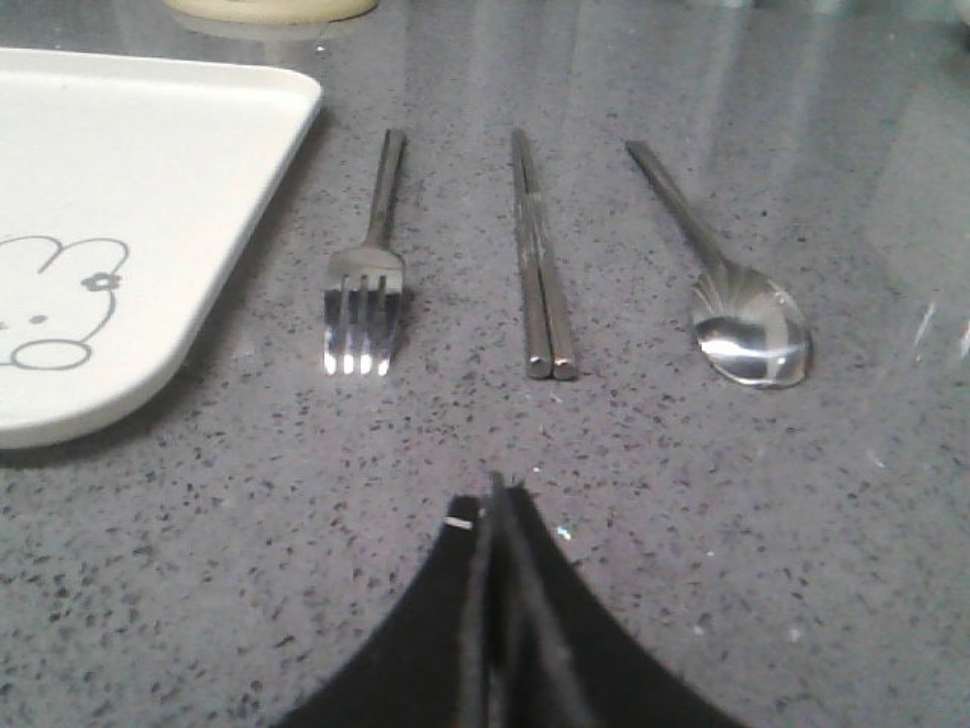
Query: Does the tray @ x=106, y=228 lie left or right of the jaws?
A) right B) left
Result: B) left
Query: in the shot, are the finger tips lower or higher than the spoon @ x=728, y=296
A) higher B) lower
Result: B) lower
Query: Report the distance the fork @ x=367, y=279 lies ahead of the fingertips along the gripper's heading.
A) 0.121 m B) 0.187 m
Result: A) 0.121 m
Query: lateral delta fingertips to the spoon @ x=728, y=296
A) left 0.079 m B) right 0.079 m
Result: B) right 0.079 m
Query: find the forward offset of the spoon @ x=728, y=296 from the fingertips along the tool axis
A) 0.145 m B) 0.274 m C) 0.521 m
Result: A) 0.145 m
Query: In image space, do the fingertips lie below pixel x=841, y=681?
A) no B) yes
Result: A) no
